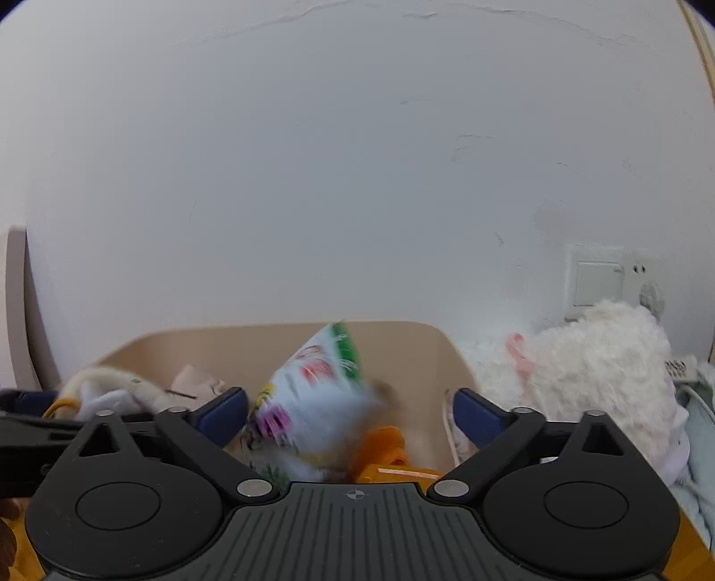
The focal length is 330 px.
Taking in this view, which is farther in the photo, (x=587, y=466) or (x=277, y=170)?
(x=277, y=170)

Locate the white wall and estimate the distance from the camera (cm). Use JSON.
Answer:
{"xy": [313, 157], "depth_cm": 26.1}

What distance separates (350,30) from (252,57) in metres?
0.093

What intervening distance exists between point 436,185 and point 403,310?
115 mm

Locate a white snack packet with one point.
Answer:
(313, 398)

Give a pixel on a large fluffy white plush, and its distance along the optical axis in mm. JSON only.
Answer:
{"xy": [595, 367], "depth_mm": 158}

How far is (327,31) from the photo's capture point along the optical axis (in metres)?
0.221

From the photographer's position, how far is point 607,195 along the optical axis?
0.250 m

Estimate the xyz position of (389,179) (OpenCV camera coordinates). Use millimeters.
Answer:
(33, -112, 265)

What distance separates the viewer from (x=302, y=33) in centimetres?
22.2

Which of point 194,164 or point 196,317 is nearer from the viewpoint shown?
point 194,164

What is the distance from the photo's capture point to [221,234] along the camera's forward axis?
11.27 inches

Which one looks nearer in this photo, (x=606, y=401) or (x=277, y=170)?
(x=606, y=401)

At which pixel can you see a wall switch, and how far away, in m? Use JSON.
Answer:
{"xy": [597, 282], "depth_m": 0.275}

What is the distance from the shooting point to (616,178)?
243 millimetres

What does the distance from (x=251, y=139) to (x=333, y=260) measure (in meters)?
0.134

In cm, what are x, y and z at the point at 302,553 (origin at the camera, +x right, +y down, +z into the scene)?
(-0.7, 3.6, 4.0)

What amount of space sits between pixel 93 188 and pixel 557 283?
50.7 centimetres

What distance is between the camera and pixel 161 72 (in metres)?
0.233

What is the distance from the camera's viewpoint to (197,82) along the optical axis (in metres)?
0.239

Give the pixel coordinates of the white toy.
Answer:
(107, 389)

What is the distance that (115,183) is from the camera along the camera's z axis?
27.3cm

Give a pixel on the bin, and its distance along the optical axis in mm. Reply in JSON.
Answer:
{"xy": [402, 349], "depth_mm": 236}
